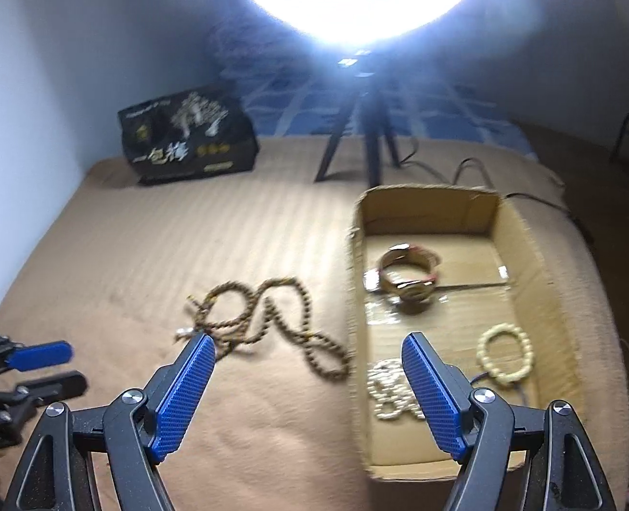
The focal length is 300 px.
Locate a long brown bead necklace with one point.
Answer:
(275, 317)

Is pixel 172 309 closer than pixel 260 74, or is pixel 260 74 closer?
pixel 172 309

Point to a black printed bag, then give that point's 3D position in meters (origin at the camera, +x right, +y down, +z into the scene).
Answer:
[189, 139], at (-0.202, -0.188, 0.425)

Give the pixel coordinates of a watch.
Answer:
[408,276]

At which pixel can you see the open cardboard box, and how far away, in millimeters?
(357, 298), 231 millimeters

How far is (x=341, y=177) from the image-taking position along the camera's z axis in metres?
0.423

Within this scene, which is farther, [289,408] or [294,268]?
[294,268]

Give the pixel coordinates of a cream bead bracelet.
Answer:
(504,355)

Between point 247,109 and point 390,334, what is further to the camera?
point 247,109

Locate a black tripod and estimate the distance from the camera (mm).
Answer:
(371, 147), 321 mm

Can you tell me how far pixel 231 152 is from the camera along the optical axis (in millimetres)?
436

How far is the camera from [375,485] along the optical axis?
0.170 m

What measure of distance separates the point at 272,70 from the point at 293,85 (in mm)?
232

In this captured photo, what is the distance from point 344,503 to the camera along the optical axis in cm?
16.4

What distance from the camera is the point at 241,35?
0.831 metres

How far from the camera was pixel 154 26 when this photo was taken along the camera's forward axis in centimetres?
62.3

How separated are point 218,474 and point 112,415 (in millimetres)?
184

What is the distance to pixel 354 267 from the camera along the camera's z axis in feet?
0.814

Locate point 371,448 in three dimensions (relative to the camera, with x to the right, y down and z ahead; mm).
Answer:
(43, 145, 186)

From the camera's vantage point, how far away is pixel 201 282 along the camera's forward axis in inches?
12.59

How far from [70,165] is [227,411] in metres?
0.667

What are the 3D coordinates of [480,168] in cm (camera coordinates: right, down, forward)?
(26.8, -14.0, 40.9)

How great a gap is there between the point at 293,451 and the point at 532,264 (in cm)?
26.6
